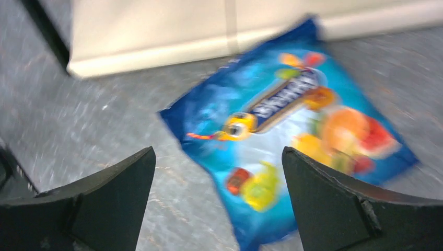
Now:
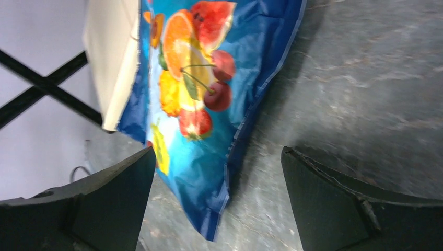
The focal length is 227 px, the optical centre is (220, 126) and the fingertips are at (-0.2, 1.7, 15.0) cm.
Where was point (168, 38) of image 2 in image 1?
[336, 119]
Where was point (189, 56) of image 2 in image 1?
[348, 146]
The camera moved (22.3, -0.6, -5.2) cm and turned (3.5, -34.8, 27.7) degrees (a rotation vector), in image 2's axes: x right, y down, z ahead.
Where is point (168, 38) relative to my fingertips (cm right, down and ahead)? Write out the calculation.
Same point in image 1: (336, 119)
Lens distortion: small
Corrected for the turn = (336, 119) rotated by (-3.5, 34.8, -27.7) degrees = (593, -14)
Disparity in x = 593 - 168 = 425 px
Pixels from centre = 593 - 220 = 373 px
Depth = (focal length * move right - pixels from centre * move ahead) / disparity = (227 * 22.3 - 373 * (-5.2)) / 425 = (5062.1 - (-1939.6)) / 425 = 7001.7 / 425 = 16.5 cm
Right of the camera = (x - centre x) * depth / focal length = (168 - 220) * 16.5 / 227 = -3.8 cm
Down from the camera = (y - centre y) * depth / focal length = (38 - 126) * 16.5 / 227 = -6.4 cm
From the fingertips = (right, down, depth) - fingertips = (-3.8, -6.4, 16.5) - (-0.2, 1.7, 15.0) = (-3.6, -8.1, 1.5) cm
Between the fingers? no
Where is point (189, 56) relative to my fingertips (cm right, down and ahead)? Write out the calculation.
Same point in image 1: (348, 146)
Lens distortion: small
Corrected for the turn = (348, 146) rotated by (-3.5, 34.8, -27.7) degrees = (670, 8)
Disparity in x = 670 - 189 = 481 px
Pixels from centre = 670 - 220 = 450 px
Depth = (focal length * move right - pixels from centre * move ahead) / disparity = (227 * 22.3 - 450 * (-5.2)) / 481 = (5062.1 - (-2340)) / 481 = 7402.1 / 481 = 15.4 cm
Right of the camera = (x - centre x) * depth / focal length = (189 - 220) * 15.4 / 227 = -2.1 cm
Down from the camera = (y - centre y) * depth / focal length = (56 - 126) * 15.4 / 227 = -4.7 cm
From the fingertips = (right, down, depth) - fingertips = (-2.1, -4.7, 15.4) - (-0.2, 1.7, 15.0) = (-1.9, -6.4, 0.4) cm
Between the fingers? no
